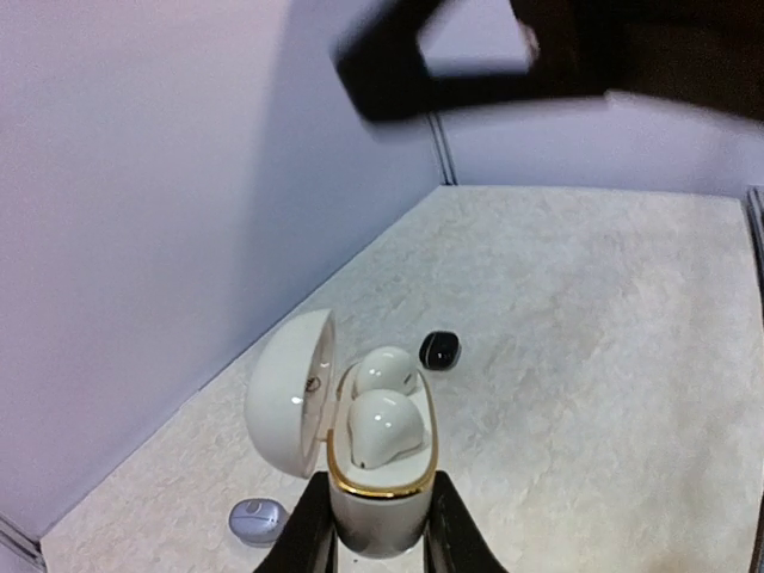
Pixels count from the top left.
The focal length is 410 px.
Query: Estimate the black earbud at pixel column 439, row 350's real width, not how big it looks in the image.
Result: Around 0.049 metres.
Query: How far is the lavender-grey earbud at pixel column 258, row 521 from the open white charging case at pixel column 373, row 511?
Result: Around 0.348 metres.
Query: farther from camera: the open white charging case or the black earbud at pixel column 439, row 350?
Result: The black earbud.
